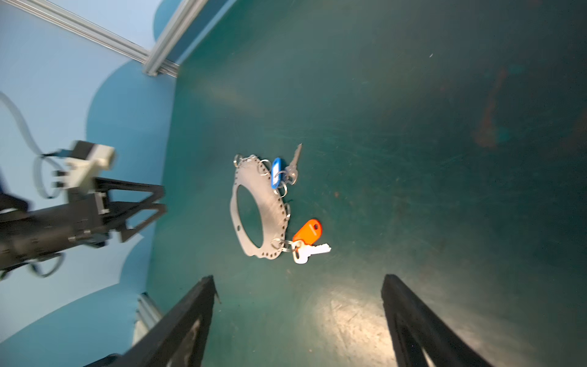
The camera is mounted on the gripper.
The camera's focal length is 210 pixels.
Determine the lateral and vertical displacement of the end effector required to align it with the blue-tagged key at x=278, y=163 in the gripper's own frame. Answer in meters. It's 0.02 m left and 0.04 m down in the gripper's frame.
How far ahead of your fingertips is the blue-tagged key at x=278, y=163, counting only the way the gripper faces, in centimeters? 21 cm along the approach axis.
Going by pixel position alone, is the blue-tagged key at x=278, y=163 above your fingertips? Yes.
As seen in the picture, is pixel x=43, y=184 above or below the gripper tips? Pixel x=43, y=184 appears above the gripper tips in the picture.
